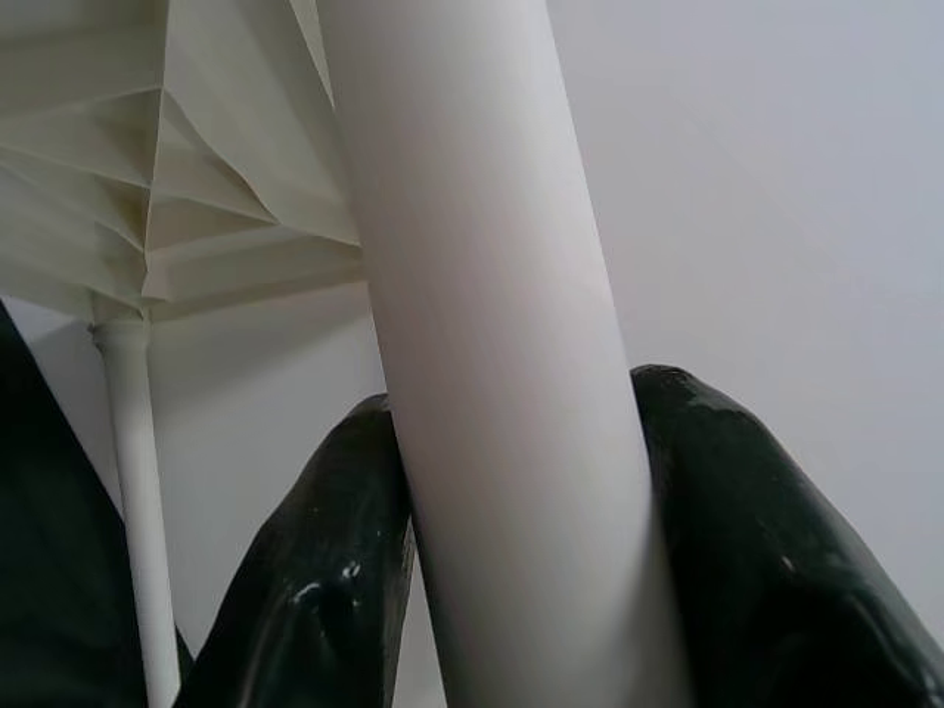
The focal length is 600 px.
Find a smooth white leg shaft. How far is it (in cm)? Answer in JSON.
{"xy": [512, 401], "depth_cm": 6.6}
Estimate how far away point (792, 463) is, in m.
0.063
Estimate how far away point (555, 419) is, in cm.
6.6
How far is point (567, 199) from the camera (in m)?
0.072
